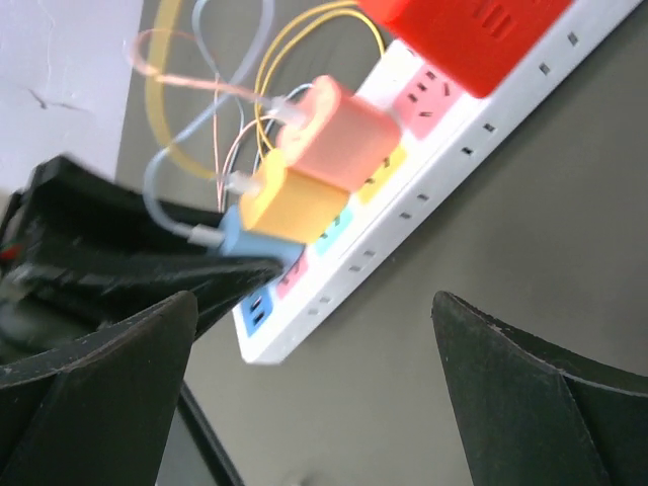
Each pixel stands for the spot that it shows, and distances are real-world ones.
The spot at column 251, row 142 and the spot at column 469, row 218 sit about 9 inches from each other.
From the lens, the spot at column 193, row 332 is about 6 inches away.
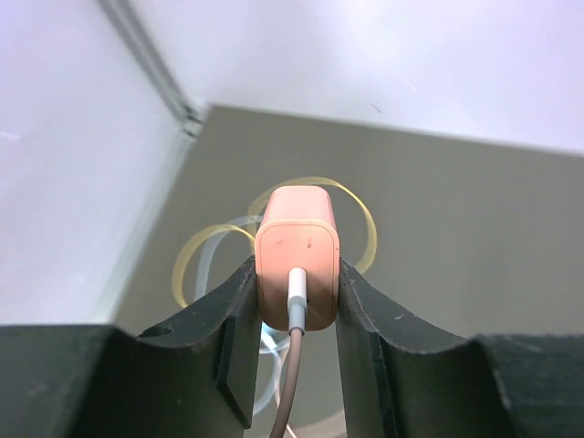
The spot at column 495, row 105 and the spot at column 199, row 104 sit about 19 inches from each other.
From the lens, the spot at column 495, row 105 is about 18 inches away.
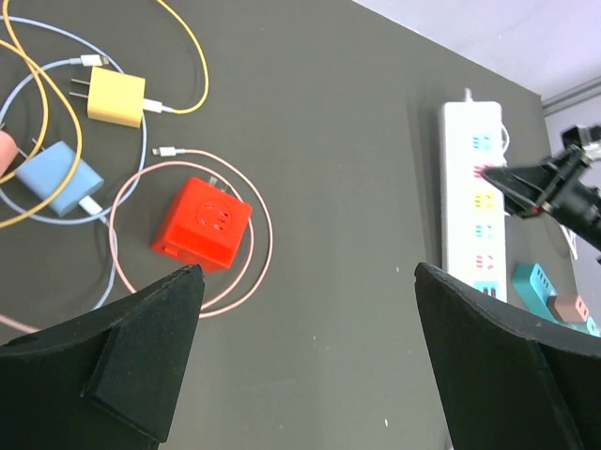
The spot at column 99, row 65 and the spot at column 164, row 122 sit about 3 inches from each other.
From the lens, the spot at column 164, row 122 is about 14 inches away.
